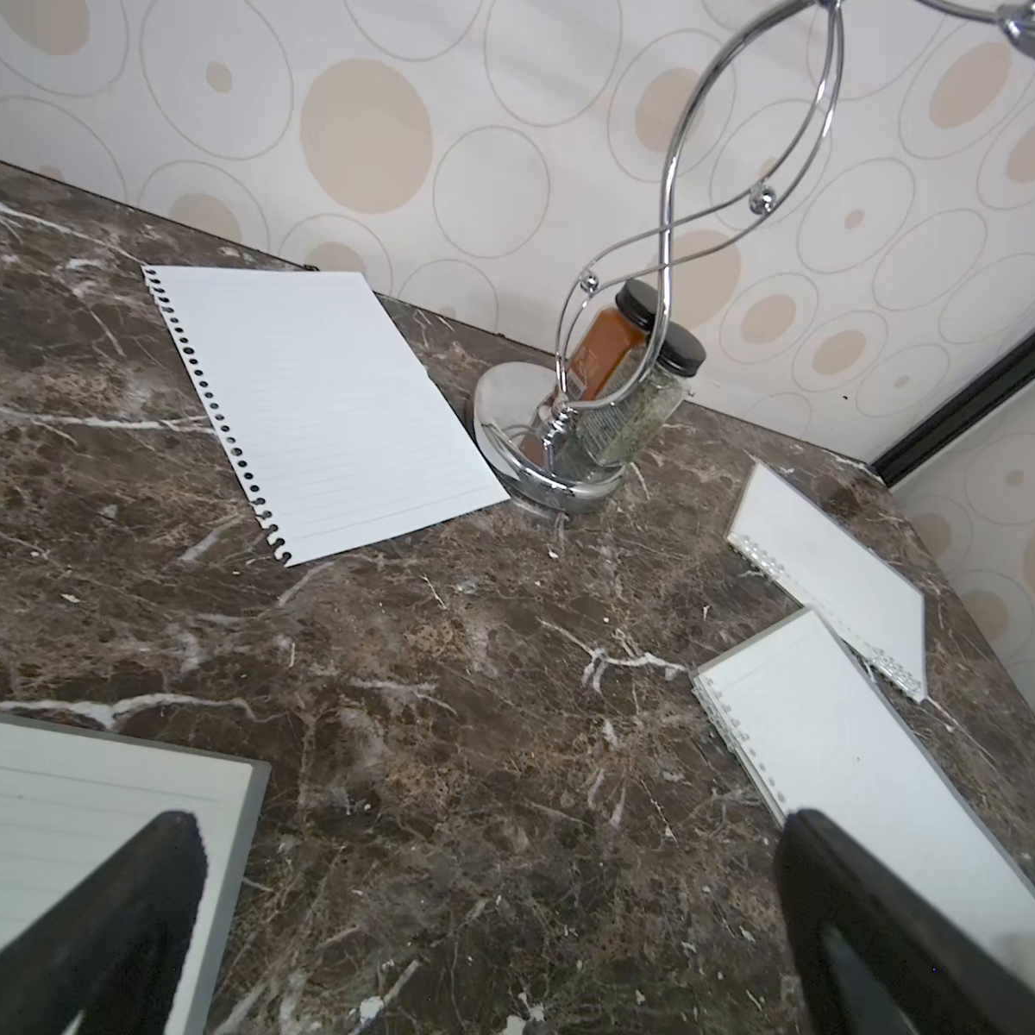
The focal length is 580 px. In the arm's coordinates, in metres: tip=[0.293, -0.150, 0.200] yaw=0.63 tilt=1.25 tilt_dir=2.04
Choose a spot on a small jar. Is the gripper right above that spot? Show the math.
Small jar: at (616, 429)
Spot straight below the gripper: (277, 986)
Offset right in the picture ≈ 0.165 m
Offset up in the picture ≈ 0.316 m
Picture right, in the arm's axes = (cos(yaw), sin(yaw)) = (cos(0.63), sin(0.63)) = (0.808, 0.589)
Picture up, in the arm's axes = (-sin(yaw), cos(yaw)) = (-0.589, 0.808)
Move = offset right × picture right + offset up × picture up = 0.165 × (0.808, 0.589) + 0.316 × (-0.589, 0.808) = (-0.053, 0.353) m
Target = tip + move = (0.293, -0.150) + (-0.053, 0.353) = (0.240, 0.203) m
Length of the move = √((-0.053)² + 0.353²) = 0.357 m
Lined up (within 0.02 m)? 0.357 ≥ 0.02, so no
